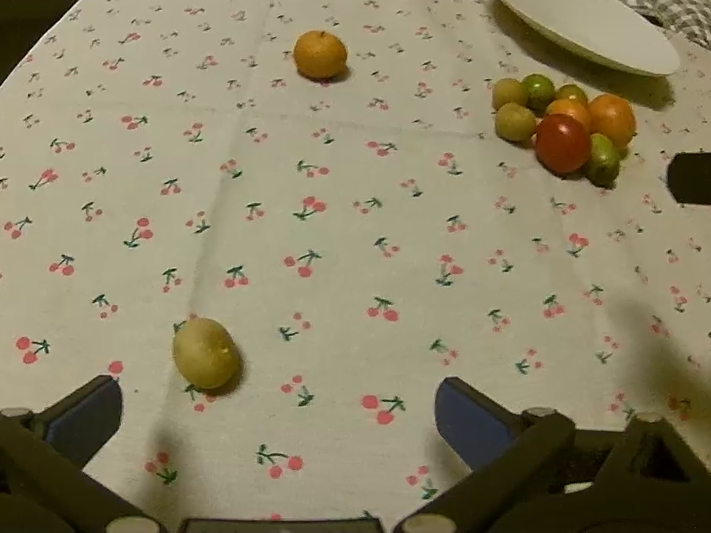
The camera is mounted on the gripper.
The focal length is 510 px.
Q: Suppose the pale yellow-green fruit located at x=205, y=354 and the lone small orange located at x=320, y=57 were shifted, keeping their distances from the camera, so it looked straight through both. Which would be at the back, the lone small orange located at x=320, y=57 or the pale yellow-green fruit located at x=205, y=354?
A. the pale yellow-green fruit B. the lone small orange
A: B
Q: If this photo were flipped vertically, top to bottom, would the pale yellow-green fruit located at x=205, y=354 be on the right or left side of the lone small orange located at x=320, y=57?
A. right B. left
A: B
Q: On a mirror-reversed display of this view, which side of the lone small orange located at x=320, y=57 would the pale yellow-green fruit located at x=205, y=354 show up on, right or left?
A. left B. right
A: B
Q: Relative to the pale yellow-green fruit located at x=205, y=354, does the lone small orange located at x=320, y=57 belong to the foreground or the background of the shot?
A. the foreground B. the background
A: B
